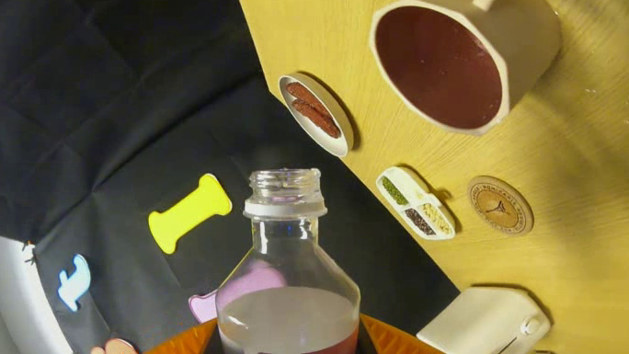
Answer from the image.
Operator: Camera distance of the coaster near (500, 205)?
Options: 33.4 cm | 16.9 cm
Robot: 33.4 cm
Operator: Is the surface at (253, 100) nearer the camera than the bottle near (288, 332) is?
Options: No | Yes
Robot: No
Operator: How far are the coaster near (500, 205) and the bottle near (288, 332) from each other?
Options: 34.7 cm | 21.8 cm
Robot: 34.7 cm
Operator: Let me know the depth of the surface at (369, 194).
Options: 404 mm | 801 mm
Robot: 801 mm
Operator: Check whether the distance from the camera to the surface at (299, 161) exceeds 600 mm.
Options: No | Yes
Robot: Yes
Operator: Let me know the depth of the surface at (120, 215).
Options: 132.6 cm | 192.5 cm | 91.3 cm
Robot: 91.3 cm
